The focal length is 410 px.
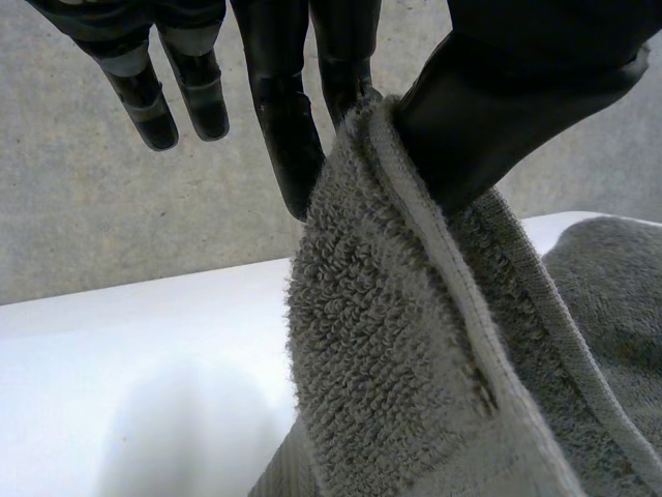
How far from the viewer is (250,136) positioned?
2.066 ft

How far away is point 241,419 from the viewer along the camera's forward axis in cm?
31.4

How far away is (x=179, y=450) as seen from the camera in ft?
0.933

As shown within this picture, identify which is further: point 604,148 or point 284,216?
point 604,148

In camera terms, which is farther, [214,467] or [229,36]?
[229,36]

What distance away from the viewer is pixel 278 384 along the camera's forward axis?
0.357 metres

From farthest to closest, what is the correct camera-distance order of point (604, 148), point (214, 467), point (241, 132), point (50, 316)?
1. point (604, 148)
2. point (241, 132)
3. point (50, 316)
4. point (214, 467)

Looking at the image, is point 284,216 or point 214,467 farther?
point 284,216

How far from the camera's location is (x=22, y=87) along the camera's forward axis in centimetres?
51.8

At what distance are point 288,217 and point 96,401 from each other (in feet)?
1.341

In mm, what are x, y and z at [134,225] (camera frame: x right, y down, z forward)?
(-294, -40, 604)

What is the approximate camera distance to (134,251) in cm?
61.3

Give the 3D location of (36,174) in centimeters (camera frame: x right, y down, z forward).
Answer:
(-40.1, -10.5, 54.6)

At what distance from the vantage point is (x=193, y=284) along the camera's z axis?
601 mm

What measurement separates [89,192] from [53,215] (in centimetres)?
5.8

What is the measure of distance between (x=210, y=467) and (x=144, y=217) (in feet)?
1.436

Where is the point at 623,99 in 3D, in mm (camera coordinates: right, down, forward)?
(632, -330, 872)

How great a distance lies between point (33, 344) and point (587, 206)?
1048 mm

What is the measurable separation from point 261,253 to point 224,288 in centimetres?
11.8

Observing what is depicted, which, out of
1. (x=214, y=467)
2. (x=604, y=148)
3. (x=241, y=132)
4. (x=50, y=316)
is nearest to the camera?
(x=214, y=467)

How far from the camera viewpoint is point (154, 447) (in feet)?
0.941

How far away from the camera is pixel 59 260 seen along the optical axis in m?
0.581

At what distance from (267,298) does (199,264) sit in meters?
0.176
